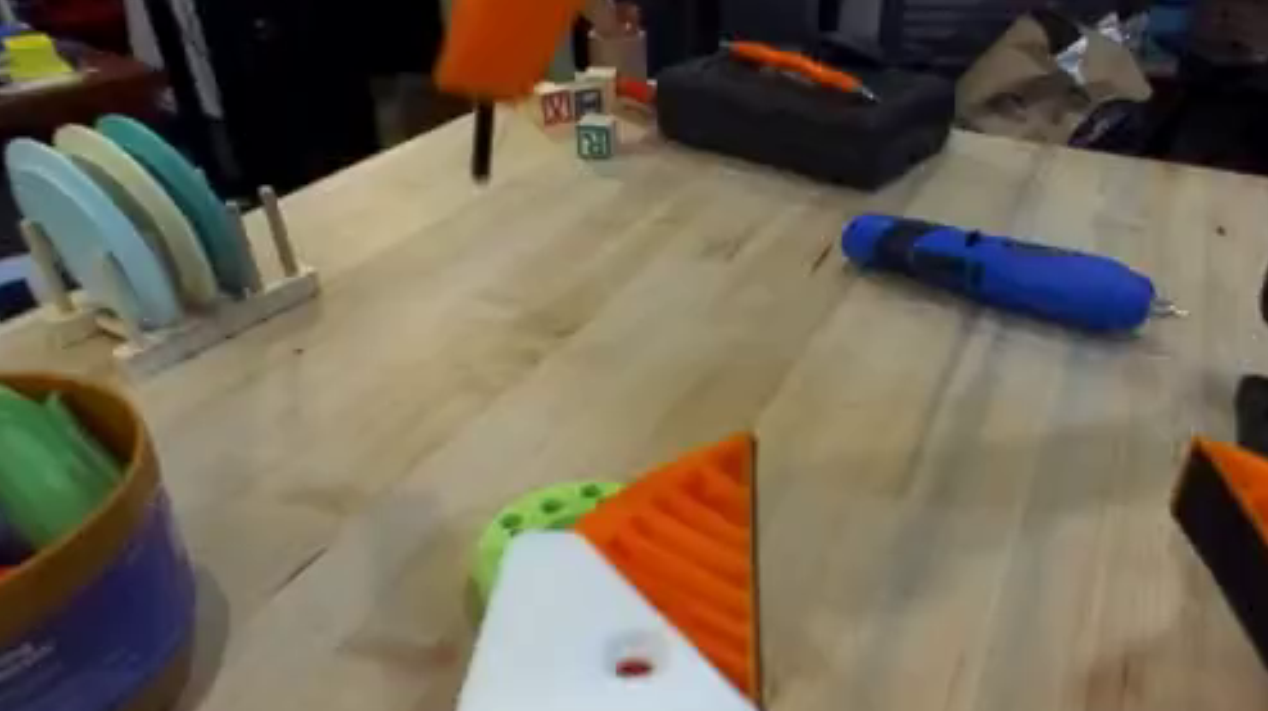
Query: Is the breadth of the screwdriver at (1071, 286) smaller than 0.027 meters?
Result: No
Query: How long is the screwdriver at (1071, 286) please in meters? Digits only.
Result: 0.230
